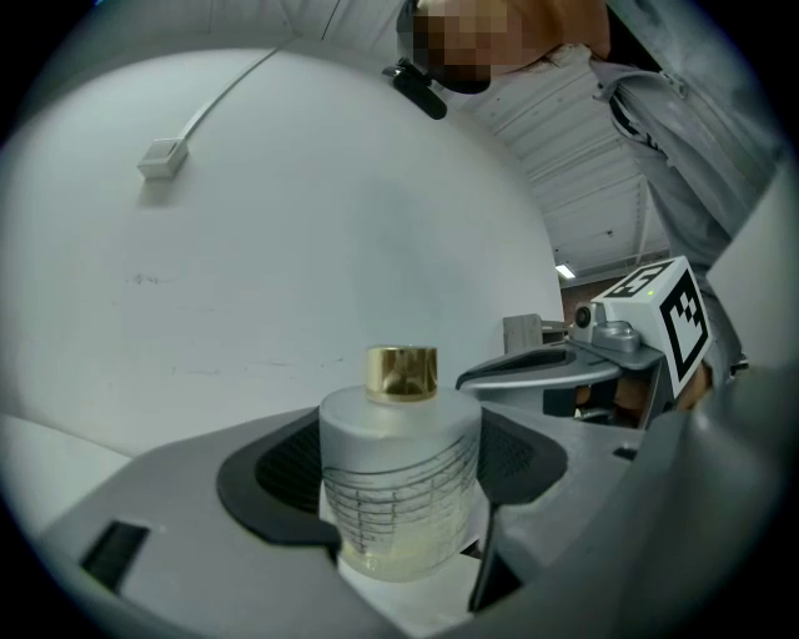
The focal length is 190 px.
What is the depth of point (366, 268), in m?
0.39
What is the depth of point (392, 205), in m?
0.43
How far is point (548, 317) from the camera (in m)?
0.83
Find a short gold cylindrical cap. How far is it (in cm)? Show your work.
Pixel: (402, 372)
Edges: (401, 346), (401, 402)
Size in the image = 402 − 346 = 56 px
Real size ≈ 2.2 cm
Depth = focal length × real size / size in the image = 190 × 2.2 / 56 = 7.5 cm
